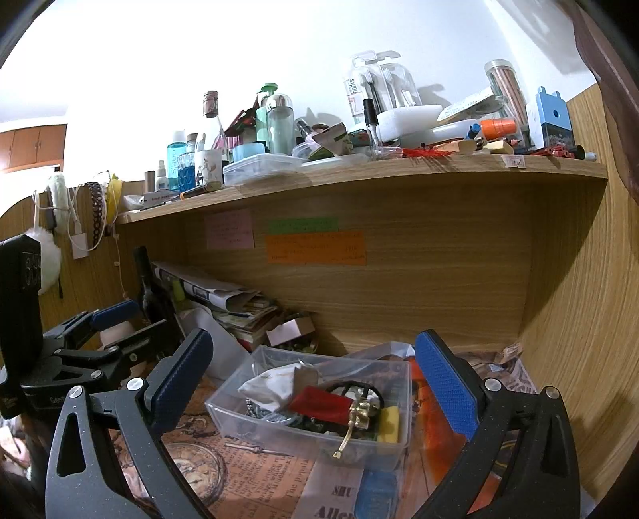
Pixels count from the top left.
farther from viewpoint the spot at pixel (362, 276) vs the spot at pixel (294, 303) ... the spot at pixel (294, 303)
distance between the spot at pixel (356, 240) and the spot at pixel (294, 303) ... 19.4 centimeters
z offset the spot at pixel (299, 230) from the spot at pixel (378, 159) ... 28.3 centimeters
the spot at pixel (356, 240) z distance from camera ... 43.9 centimeters
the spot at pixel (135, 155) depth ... 64.6 centimeters
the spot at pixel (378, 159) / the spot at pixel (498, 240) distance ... 29.8 centimeters
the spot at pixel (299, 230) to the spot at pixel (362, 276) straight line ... 14.9 centimeters
